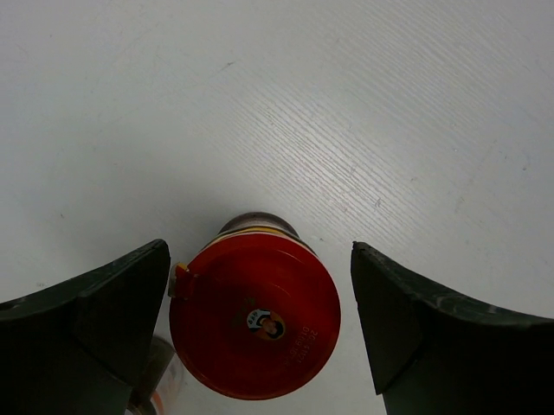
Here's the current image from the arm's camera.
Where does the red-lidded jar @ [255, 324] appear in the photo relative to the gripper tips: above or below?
Below.
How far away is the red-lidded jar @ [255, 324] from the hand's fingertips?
34 millimetres.
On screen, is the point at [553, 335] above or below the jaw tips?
Below.
